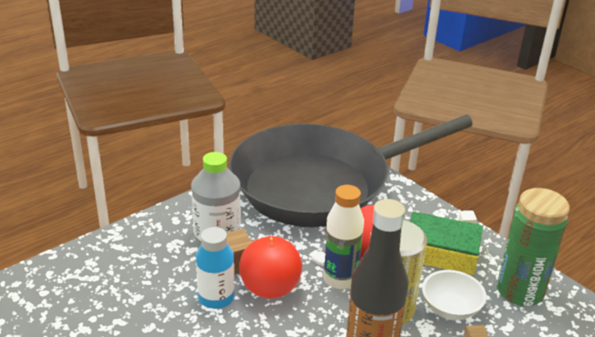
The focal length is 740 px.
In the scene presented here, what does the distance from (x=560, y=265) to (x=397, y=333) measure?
5.769 ft

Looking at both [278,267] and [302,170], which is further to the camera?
[302,170]

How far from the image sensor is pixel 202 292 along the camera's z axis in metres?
0.91

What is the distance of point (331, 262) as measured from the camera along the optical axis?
0.94 metres

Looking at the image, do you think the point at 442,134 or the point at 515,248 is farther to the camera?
the point at 442,134

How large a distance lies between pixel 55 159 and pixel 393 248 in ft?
7.50

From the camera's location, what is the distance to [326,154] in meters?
1.21

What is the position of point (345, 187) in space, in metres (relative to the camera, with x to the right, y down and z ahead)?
(0.059, 0.023, 0.906)

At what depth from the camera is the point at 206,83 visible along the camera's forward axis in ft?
7.71

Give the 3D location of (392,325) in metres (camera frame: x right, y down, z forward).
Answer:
(0.100, 0.166, 0.774)

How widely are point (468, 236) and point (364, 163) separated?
24.0 cm

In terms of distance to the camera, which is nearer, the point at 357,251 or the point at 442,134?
the point at 357,251

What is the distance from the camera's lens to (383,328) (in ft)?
2.53

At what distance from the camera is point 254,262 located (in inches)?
35.46

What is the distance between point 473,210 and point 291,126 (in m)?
1.55

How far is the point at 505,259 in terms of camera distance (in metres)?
0.93

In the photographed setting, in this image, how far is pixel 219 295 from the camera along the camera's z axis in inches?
35.78
